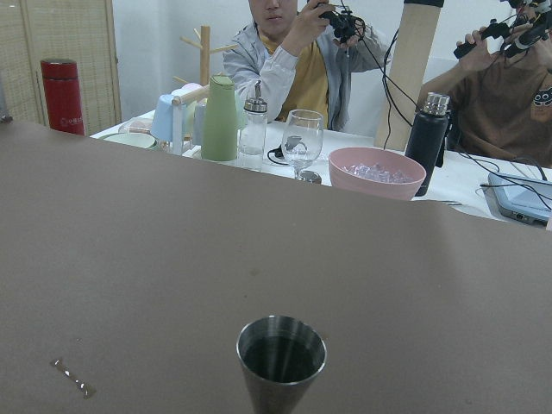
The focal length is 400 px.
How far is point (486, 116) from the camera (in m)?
1.531
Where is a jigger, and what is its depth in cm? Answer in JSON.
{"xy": [280, 351], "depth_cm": 22.9}
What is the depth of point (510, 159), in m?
1.491
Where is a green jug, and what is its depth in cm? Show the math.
Location: (219, 144)
Edge pixels: (204, 118), (236, 118)
Size in pixels = 236 − 204 = 32 px
True size ≈ 5.9 cm
Depth = focal length × true size ÷ size in pixels = 400 × 5.9 ÷ 32 = 73.8 cm
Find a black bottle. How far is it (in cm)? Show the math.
Location: (429, 125)
Edge pixels: (409, 139), (440, 148)
Size in pixels = √((440 − 409)² + (148 − 139)²) = 32 px
True size ≈ 6.8 cm
Depth = focal length × true size ÷ size in pixels = 400 × 6.8 ÷ 32 = 85.0 cm
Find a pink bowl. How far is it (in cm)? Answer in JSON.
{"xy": [346, 157], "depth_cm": 88.1}
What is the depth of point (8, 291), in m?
0.383
